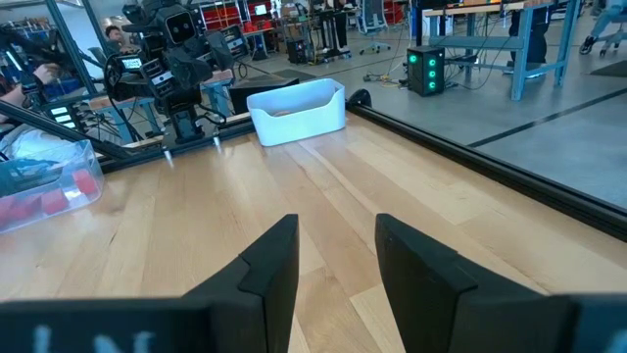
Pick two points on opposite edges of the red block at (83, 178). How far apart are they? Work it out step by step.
Actual span ≈ 4.5 cm
Endpoints: (79, 169), (91, 193)
Span in pixels = √((91 − 79)² + (193 − 169)²) = 27 px
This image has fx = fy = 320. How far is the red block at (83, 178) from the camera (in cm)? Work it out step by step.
Distance = focal length × actual span ÷ span in pixels = 320 × 4.5 ÷ 27 = 53.3 cm
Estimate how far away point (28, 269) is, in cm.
39.8
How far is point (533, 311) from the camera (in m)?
0.042
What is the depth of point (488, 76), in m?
3.653
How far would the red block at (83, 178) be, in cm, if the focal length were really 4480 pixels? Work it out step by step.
Distance = focal length × actual span ÷ span in pixels = 4480 × 4.5 ÷ 27 = 746.7 cm
